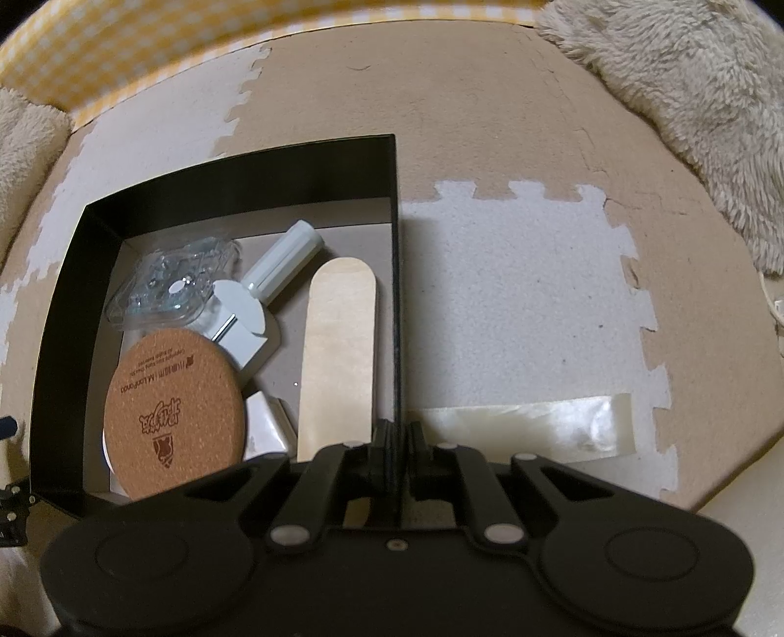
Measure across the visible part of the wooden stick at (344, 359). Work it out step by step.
Actual size ≈ 3.4 cm
Endpoints: (302, 358), (374, 361)
Size in pixels = √((374 - 302)² + (361 - 358)²) = 72 px
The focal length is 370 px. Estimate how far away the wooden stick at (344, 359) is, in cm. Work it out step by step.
Depth = focal length · actual size / size in pixels = 370 · 3.4 / 72 = 17.5 cm
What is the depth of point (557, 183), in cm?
21.0
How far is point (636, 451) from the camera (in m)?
0.16
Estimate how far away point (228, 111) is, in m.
0.26
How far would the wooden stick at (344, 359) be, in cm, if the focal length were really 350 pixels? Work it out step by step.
Depth = focal length · actual size / size in pixels = 350 · 3.4 / 72 = 16.5 cm
